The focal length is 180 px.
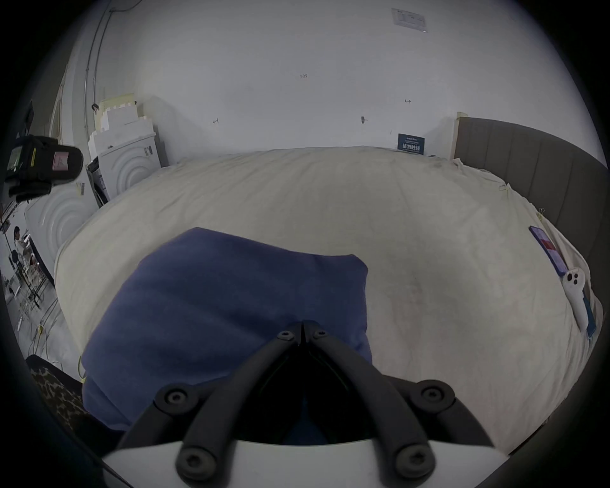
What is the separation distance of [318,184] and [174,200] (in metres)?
0.36

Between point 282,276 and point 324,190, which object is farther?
point 324,190

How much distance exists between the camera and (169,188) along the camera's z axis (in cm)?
48.4

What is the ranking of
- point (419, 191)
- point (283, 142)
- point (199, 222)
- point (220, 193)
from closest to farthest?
point (199, 222) < point (419, 191) < point (220, 193) < point (283, 142)

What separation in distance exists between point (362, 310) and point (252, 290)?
3.22 inches

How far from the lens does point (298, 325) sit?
0.322ft

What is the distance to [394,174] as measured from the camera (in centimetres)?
42.9

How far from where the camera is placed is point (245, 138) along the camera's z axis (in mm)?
1037

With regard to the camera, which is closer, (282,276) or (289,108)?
(282,276)

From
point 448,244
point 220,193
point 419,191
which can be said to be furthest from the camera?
point 220,193

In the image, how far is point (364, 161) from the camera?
55.0 centimetres

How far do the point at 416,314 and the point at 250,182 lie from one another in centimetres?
42.2

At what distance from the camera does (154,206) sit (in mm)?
367

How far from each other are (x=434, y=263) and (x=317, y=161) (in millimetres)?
497

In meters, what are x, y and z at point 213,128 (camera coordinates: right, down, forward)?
(-0.658, -0.831, 1.015)

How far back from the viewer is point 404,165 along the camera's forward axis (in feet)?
1.68

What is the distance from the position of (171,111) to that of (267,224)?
163.1 centimetres

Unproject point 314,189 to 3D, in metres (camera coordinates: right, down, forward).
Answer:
(0.019, -0.109, 0.349)

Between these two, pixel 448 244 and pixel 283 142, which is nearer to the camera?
pixel 448 244

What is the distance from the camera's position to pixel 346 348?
0.234 feet

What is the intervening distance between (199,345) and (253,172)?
487mm

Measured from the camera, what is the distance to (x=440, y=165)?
0.56 m

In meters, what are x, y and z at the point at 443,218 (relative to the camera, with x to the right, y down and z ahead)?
(0.238, -0.045, 0.250)
